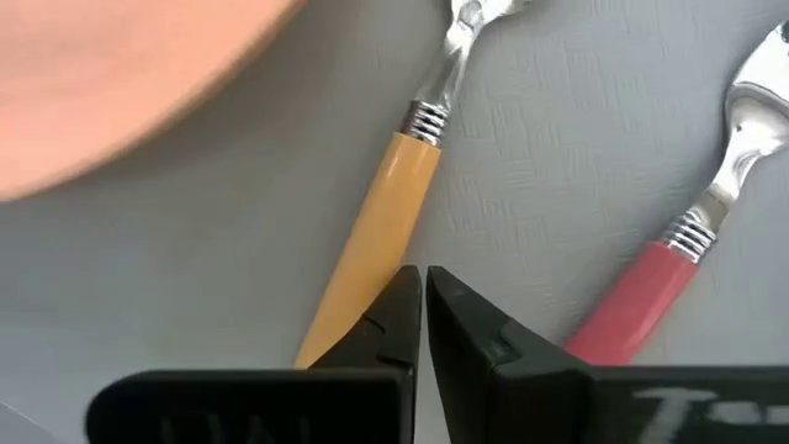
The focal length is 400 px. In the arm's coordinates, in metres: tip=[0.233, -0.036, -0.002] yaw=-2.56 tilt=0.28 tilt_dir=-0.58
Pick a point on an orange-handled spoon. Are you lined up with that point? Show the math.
Orange-handled spoon: pixel (369, 241)
Going straight down, the gripper lands at: (432, 278)
Offset right in the picture ~ -0.017 m
Offset up in the picture ~ 0.012 m
Picture right, in the arm's axes = (cos(yaw), sin(yaw)) = (cos(-2.56), sin(-2.56)) = (-0.836, -0.549)
Picture up, in the arm's axes = (-sin(yaw), cos(yaw)) = (0.549, -0.836)
Move = offset right * picture right + offset up * picture up = -0.017 * (-0.836, -0.549) + 0.012 * (0.549, -0.836) = (0.021, -0.001) m
New position = tip + move = (0.233, -0.036) + (0.021, -0.001) = (0.254, -0.037) m
Length of the move = sqrt(0.021**2 + (-0.001)**2) = 0.021 m
Lined up (within 0.02 m)? 0.021 >= 0.02, so no
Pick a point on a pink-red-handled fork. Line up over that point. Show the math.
Pink-red-handled fork: pixel (641, 294)
Going straight down, the gripper lands at: (432, 278)
Offset right in the picture ~ 0.057 m
Offset up in the picture ~ -0.002 m
Picture right, in the arm's axes = (cos(yaw), sin(yaw)) = (cos(-2.56), sin(-2.56)) = (-0.836, -0.549)
Picture up, in the arm's axes = (-sin(yaw), cos(yaw)) = (0.549, -0.836)
Move = offset right * picture right + offset up * picture up = 0.057 * (-0.836, -0.549) + (-0.002) * (0.549, -0.836) = (-0.049, -0.030) m
New position = tip + move = (0.233, -0.036) + (-0.049, -0.030) = (0.184, -0.066) m
Length of the move = sqrt((-0.049)**2 + (-0.030)**2) = 0.057 m
Lined up already (within 0.02 m)? 0.057 >= 0.02, so no
